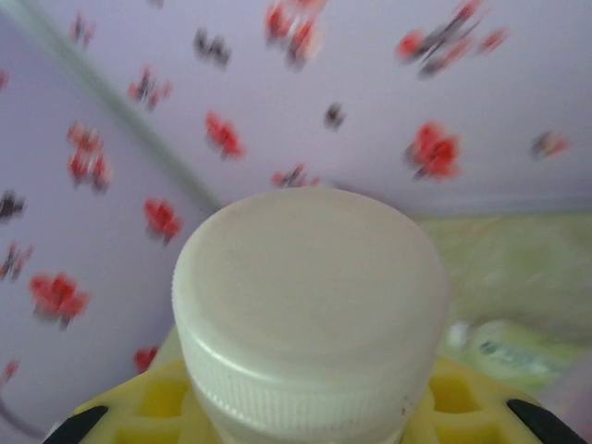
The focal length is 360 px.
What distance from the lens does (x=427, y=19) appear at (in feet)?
1.429

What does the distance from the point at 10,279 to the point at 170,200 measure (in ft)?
1.189

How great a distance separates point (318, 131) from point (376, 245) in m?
0.606

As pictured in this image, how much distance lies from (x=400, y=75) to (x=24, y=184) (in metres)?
0.691

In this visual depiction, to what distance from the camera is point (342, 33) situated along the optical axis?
1.610 ft

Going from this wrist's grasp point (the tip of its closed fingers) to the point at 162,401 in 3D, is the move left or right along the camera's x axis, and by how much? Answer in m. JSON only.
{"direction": "left", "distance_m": 0.027}

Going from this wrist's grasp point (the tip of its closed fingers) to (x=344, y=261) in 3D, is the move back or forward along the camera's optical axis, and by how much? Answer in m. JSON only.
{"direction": "back", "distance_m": 0.031}

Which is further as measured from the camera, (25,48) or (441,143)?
(25,48)

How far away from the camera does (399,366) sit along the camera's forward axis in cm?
5.0

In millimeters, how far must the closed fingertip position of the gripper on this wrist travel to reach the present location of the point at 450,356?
454

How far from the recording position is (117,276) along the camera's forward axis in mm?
798

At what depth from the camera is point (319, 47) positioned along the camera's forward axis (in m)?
0.520

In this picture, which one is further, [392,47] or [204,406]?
[392,47]

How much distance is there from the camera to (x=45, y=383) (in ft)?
2.248

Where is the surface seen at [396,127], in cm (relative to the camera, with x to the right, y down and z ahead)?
(15.6, -15.3, 57.5)

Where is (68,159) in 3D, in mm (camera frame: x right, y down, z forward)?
(-468, -129, 726)

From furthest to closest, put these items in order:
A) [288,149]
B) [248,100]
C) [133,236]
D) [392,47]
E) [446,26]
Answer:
[133,236], [288,149], [248,100], [392,47], [446,26]

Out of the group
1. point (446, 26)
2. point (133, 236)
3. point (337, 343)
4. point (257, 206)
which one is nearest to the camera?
point (337, 343)

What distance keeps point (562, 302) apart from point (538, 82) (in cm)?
27.7

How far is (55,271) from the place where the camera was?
70.3cm

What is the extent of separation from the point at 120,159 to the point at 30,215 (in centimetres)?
21.3

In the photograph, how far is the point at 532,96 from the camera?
1.496ft

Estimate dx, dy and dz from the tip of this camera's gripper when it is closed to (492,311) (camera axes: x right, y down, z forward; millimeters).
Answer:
(264, 85, 396)

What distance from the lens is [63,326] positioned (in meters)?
0.712

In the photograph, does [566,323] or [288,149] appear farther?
[288,149]

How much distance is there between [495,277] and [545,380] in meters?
0.170

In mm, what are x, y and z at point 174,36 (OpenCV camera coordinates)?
(-210, -315, 605)
